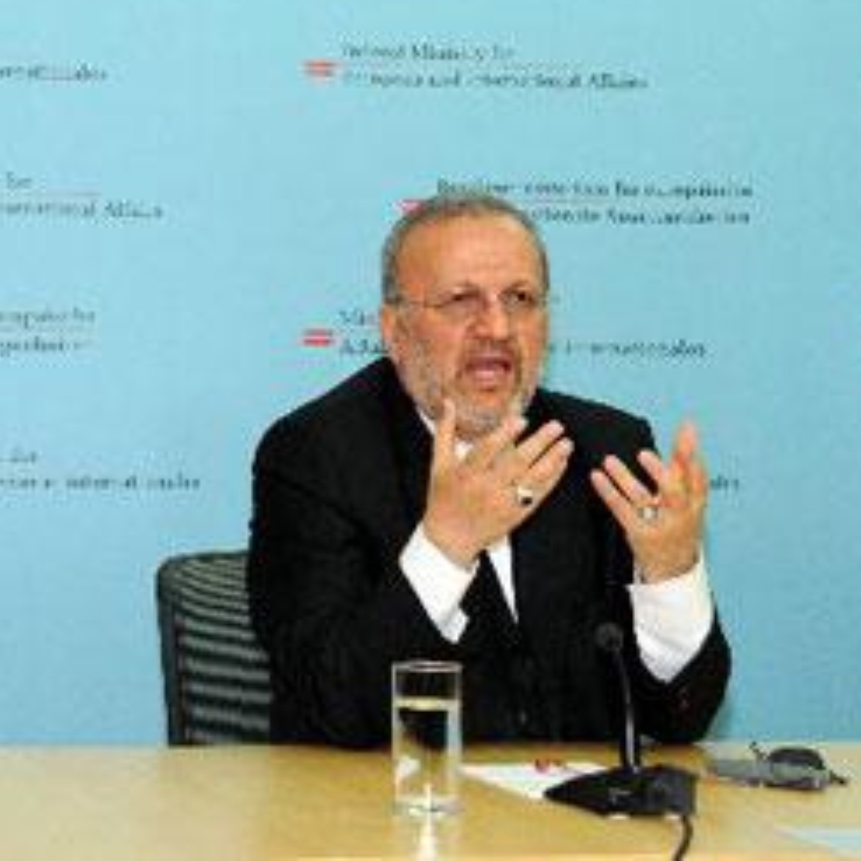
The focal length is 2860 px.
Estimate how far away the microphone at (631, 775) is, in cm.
331.8
